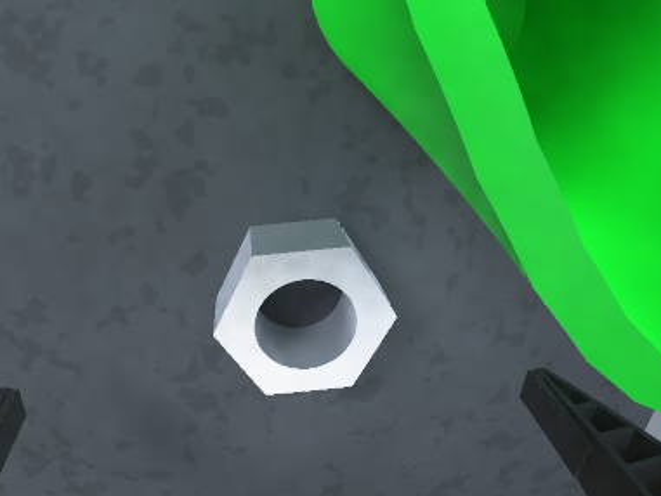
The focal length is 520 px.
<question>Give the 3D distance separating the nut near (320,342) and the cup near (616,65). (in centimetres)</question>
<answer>8.2 cm.</answer>
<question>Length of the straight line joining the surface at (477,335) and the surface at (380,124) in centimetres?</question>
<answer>6.0 cm.</answer>
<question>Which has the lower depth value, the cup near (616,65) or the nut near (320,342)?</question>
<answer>The cup.</answer>
